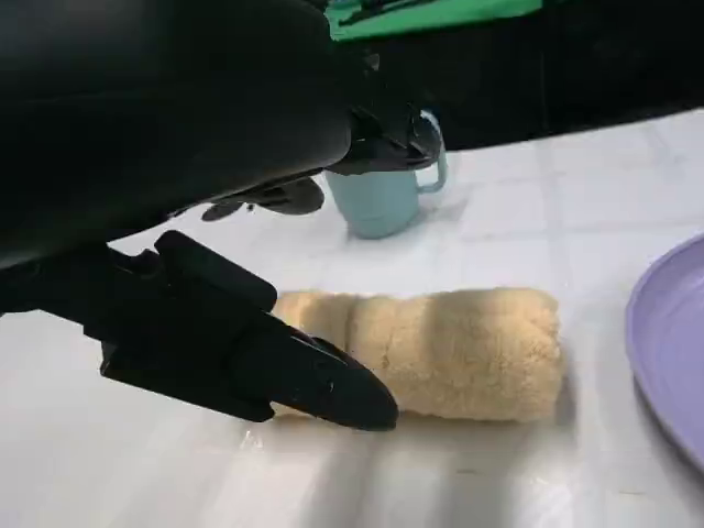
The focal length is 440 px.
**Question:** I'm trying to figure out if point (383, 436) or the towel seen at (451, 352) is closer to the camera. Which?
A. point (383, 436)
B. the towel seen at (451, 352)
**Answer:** B.

